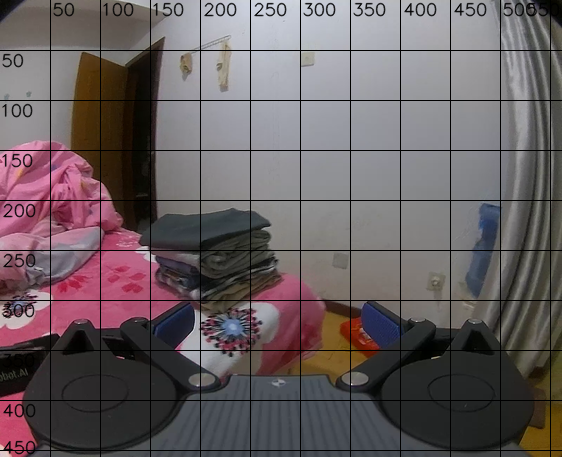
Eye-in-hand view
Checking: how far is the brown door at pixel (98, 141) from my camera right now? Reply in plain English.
I'd say 202.9cm.

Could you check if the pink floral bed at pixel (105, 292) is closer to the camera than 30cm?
no

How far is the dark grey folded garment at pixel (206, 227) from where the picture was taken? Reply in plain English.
Estimated at 56.7cm.

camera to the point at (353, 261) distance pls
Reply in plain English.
Somewhere near 130.8cm.

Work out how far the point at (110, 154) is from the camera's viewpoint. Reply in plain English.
Somewhere near 224.3cm.

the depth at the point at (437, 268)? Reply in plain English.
Maybe 106.9cm.

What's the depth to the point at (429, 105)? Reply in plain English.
92.2cm, roughly.

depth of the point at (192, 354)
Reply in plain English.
Looks like 39.5cm.

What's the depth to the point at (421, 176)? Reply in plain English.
Roughly 103.1cm.

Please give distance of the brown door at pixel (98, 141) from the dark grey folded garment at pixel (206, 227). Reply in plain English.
About 239.2cm, straight-line.

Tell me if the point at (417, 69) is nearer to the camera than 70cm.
no

